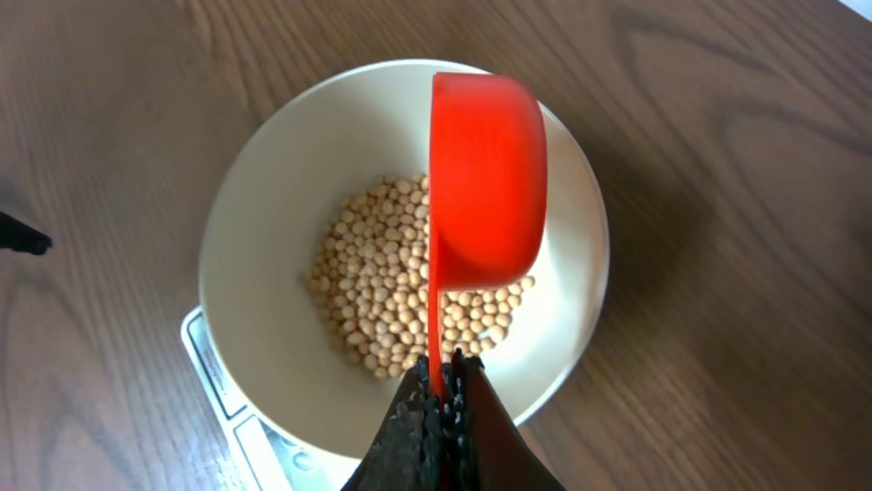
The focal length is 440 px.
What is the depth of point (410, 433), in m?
0.070
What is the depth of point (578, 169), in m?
0.171
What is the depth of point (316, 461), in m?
0.240
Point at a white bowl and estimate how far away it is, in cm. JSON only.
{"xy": [346, 135], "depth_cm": 22.5}
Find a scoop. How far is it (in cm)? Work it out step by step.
Position in the image: (488, 158)
Opposite edges: (431, 235), (542, 236)
Apparent size = √((542 − 431)² + (236 − 235)²) = 111 px
True size ≈ 2.7 cm
Distance = focal length × true size ÷ apparent size = 440 × 2.7 ÷ 111 = 10.7 cm
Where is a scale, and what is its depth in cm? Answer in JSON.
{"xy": [277, 464], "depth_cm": 24.7}
